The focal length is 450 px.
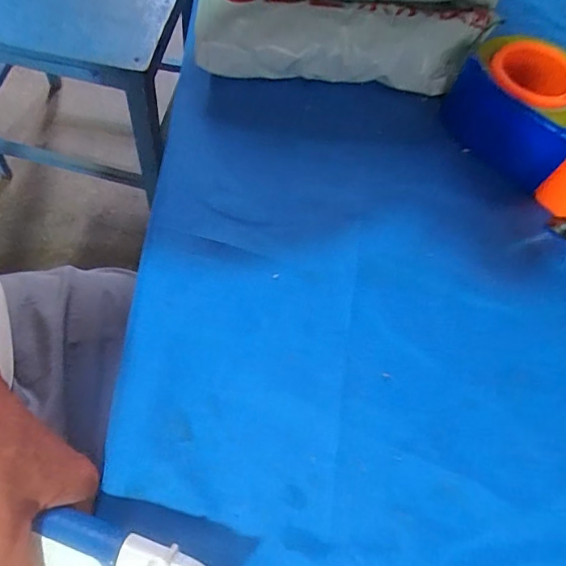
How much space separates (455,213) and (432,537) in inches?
9.47

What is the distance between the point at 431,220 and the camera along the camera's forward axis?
0.38m

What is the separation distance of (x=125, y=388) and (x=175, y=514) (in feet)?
0.27

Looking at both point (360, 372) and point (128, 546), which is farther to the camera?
point (360, 372)

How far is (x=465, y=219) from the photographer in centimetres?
38.4

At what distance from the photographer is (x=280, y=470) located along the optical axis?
28.7cm

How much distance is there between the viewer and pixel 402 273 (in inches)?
14.04

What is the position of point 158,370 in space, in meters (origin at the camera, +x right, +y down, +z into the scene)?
(-0.084, 0.059, 0.301)

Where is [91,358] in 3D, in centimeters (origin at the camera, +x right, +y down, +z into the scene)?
(-17.3, 6.8, 40.1)

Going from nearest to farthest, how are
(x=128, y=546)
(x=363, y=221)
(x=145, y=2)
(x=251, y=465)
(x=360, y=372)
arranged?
(x=128, y=546), (x=251, y=465), (x=360, y=372), (x=363, y=221), (x=145, y=2)

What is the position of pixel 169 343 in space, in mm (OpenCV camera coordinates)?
(-79, 42, 309)

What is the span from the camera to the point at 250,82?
1.378ft

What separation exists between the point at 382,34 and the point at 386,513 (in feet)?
1.22

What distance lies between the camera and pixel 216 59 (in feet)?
1.31

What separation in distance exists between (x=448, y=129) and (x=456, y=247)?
0.385 ft

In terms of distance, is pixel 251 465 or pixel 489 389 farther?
pixel 489 389

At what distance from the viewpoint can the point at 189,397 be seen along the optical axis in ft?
0.98

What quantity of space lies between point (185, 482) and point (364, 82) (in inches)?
14.53

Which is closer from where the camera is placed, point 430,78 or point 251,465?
point 251,465

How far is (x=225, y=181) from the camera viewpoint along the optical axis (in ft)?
1.23

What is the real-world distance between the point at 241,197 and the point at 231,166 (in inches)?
1.29

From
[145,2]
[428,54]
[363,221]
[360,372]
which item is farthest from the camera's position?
[145,2]

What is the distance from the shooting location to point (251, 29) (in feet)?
1.27
